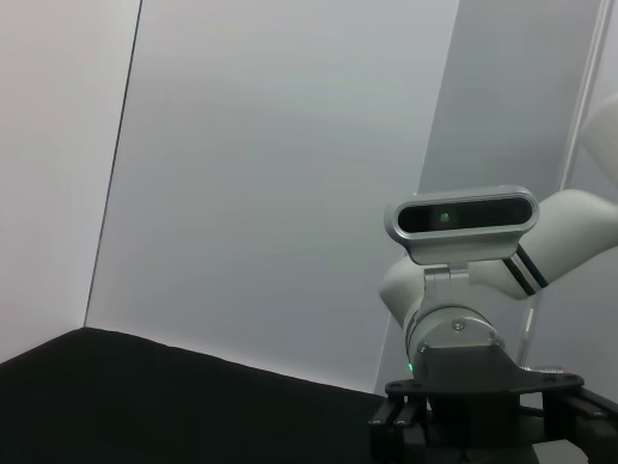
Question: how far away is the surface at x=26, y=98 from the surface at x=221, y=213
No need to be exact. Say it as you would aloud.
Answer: Ten inches.

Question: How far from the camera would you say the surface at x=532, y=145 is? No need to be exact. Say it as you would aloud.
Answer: Fifty-five inches.

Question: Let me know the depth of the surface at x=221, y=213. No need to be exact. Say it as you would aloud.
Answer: Thirty-five inches.

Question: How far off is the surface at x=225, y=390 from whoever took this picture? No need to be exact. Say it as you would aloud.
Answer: Thirty-two inches.

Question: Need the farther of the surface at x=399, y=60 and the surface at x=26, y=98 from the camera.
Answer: The surface at x=399, y=60.

